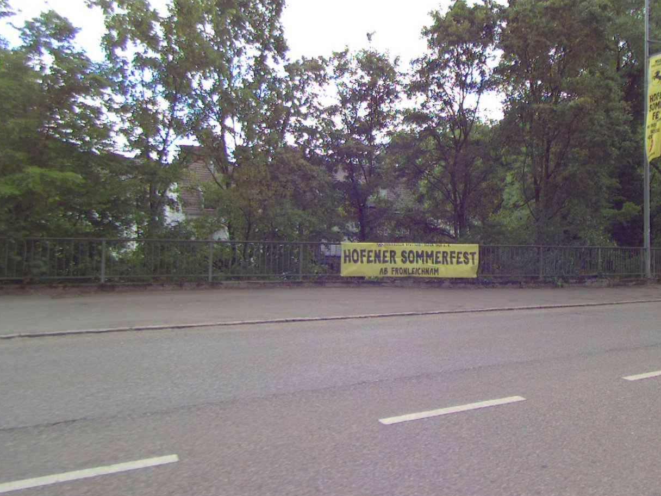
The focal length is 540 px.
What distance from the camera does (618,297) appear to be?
12.2m

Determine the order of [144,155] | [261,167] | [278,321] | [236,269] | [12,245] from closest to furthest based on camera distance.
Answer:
[278,321] < [12,245] < [144,155] < [261,167] < [236,269]

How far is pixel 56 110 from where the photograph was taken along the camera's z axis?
47.6ft

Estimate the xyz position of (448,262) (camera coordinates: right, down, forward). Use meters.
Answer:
(3.38, 0.42, 15.10)

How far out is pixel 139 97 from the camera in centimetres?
1721

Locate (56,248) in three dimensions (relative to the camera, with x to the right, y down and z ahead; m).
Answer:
(-6.71, 0.00, 13.99)

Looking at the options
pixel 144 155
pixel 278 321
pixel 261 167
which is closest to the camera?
pixel 278 321

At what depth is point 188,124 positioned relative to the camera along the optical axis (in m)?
14.4

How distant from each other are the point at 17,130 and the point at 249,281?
616cm

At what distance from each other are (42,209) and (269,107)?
7077mm

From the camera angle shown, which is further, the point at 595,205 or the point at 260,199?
the point at 595,205

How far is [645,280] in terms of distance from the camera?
16249 millimetres

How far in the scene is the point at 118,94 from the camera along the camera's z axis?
1436cm

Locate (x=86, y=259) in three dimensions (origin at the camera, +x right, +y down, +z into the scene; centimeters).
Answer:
(-563, 26, 1311)

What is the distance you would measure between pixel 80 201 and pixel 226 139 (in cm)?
585

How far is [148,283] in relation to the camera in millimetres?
13350

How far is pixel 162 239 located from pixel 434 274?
24.3ft

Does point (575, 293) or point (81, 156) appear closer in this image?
point (575, 293)

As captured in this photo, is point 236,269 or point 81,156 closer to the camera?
point 81,156

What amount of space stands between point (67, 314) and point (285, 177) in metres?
7.86

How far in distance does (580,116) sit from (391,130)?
22.0ft

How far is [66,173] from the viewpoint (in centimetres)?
1203

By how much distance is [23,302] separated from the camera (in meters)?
10.2
